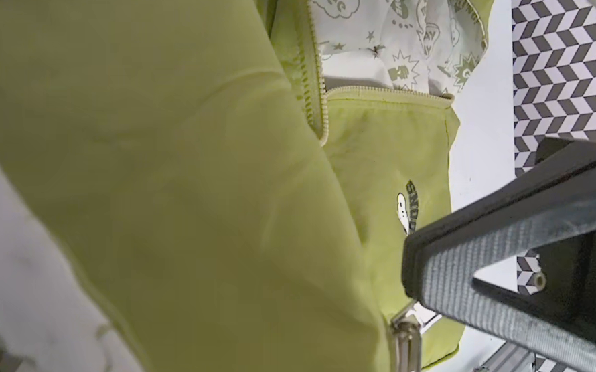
1. what is distance of the spot at (399, 35) to the camera
I need it in cm.
approximately 35.4cm
2. The spot at (399, 35) is how far from the spot at (424, 258) in cm?
approximately 26.7cm
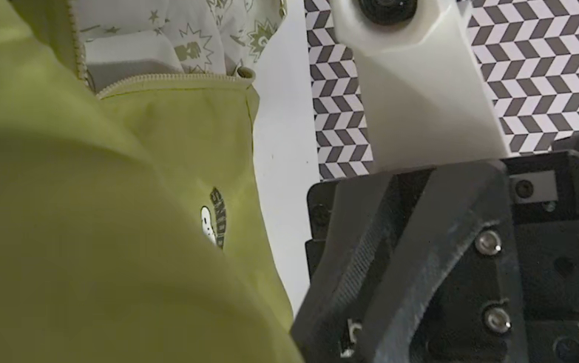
3. what is distance of the spot at (472, 168) to the camera
I need it in cm.
approximately 14.5cm
4. The spot at (439, 7) is how far from the spot at (331, 71) in cm?
approximately 65.3cm
